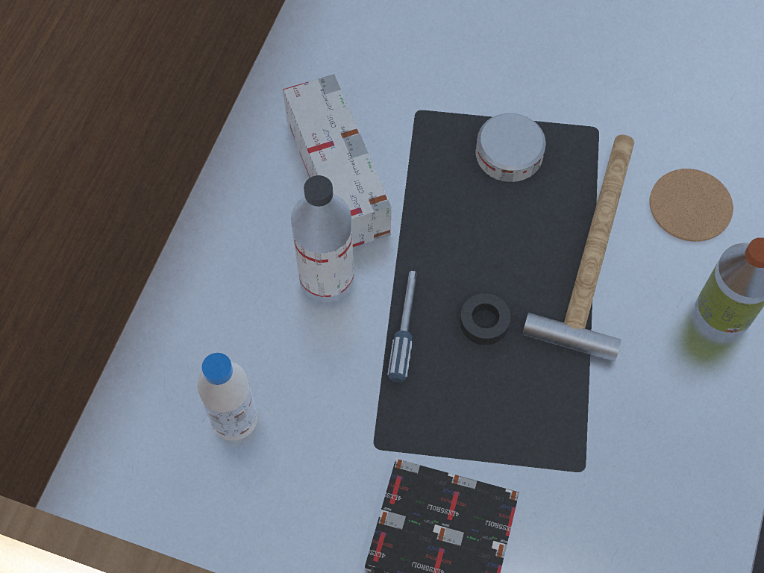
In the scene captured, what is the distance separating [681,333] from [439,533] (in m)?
0.378

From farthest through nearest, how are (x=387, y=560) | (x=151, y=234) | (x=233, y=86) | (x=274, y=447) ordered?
(x=233, y=86) > (x=151, y=234) > (x=274, y=447) > (x=387, y=560)

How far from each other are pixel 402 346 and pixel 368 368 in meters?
0.049

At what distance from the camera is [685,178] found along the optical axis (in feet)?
4.699

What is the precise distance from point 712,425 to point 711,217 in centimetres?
26.9

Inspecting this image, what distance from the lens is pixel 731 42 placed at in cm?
153.1

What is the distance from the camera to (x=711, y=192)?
56.05 inches

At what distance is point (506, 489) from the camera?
1.236 metres

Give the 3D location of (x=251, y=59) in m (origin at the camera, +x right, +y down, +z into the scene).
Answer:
(-0.228, -0.398, 2.008)

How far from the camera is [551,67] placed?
59.58 inches

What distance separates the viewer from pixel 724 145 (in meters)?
1.459

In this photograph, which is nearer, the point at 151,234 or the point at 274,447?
the point at 274,447

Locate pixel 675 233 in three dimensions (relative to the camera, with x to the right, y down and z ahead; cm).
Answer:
(35.8, -6.5, 139.8)

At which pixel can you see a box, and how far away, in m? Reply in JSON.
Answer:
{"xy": [440, 524], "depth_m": 1.219}

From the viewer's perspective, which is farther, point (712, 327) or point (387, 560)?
point (712, 327)

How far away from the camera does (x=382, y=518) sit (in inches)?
48.09

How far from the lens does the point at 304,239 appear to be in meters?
1.232

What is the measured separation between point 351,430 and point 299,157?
370 millimetres
